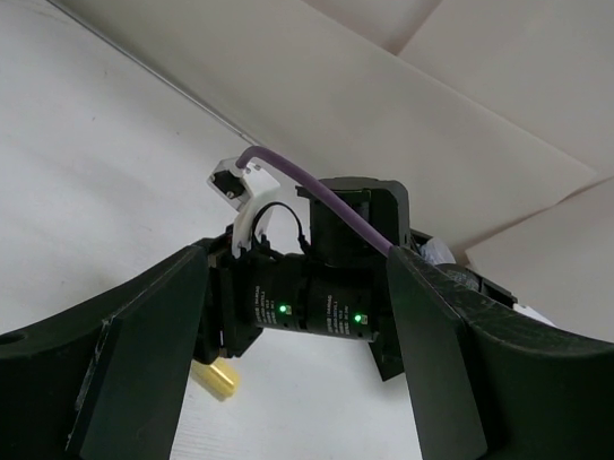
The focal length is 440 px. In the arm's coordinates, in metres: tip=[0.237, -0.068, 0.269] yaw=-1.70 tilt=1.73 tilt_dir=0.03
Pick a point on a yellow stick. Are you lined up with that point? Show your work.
Yellow stick: pixel (217, 382)
Where the gripper would land, going straight down: below the picture
Gap right in the picture ≈ 0.135 m
Gap up in the picture ≈ 0.113 m
Picture right, in the arm's axes = (cos(yaw), sin(yaw)) = (cos(-1.70), sin(-1.70)) = (-0.129, -0.992)
Picture up, in the arm's axes = (-sin(yaw), cos(yaw)) = (0.992, -0.129)
Move = gap right × picture right + gap up × picture up = 0.135 × (-0.129, -0.992) + 0.113 × (0.992, -0.129) = (0.095, -0.148) m
Target = tip + move = (0.237, -0.068) + (0.095, -0.148) = (0.332, -0.216) m
Distance to move = √(0.095² + (-0.148)²) = 0.176 m
Lined up (within 0.02 m)? 0.176 ≥ 0.02, so no
